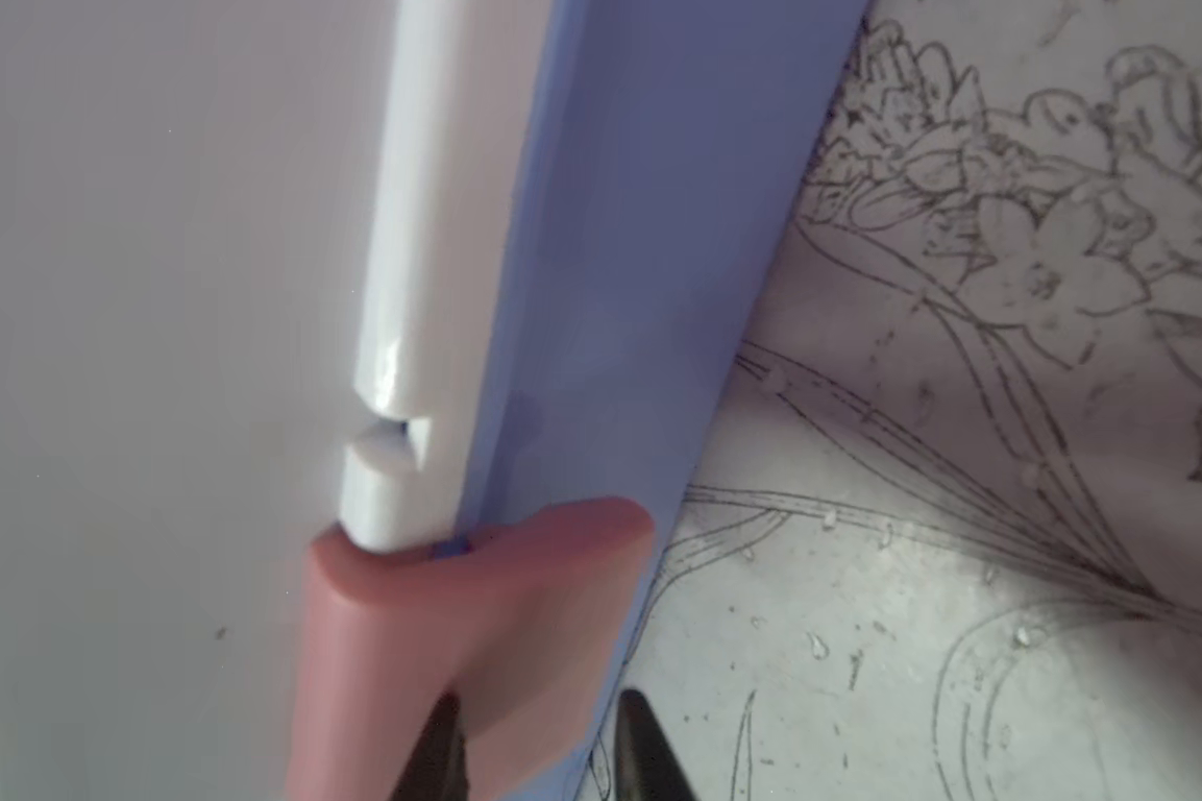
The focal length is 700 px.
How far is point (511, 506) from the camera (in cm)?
10.2
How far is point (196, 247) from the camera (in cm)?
6.2
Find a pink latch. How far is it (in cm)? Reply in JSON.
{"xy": [473, 620], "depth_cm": 9.0}
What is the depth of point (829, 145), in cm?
12.0
